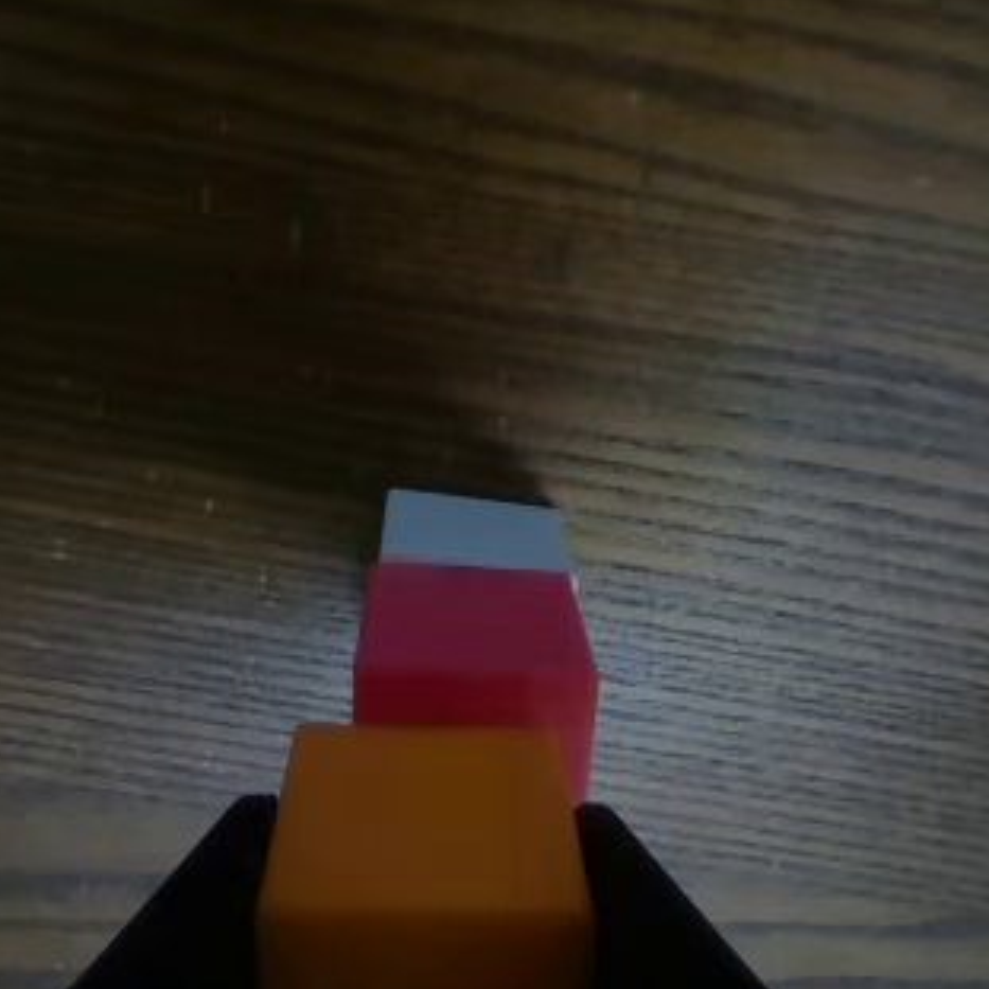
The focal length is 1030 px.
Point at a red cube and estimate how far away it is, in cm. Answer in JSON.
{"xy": [481, 672], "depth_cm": 10.9}
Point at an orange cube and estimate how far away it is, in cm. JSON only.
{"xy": [418, 860], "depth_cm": 8.1}
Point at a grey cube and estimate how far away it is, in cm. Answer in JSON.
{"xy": [481, 532], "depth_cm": 14.4}
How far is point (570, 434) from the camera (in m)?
0.153
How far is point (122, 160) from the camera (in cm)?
14.2
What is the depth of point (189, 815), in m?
0.173
